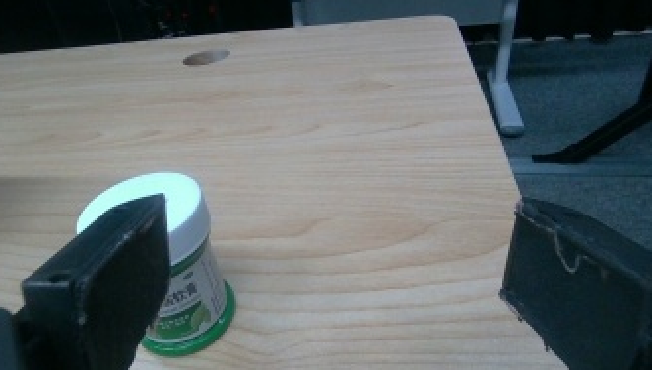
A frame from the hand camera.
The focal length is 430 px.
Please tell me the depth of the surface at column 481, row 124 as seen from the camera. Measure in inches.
Around 10.4 inches
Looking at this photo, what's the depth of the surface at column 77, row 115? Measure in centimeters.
Around 34.7 centimeters
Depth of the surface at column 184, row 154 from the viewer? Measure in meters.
Around 0.271 meters
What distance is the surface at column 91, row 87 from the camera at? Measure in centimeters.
Around 40.0 centimeters
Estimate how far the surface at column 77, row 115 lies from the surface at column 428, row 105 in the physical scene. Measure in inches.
Around 11.1 inches
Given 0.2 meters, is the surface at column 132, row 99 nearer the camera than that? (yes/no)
No
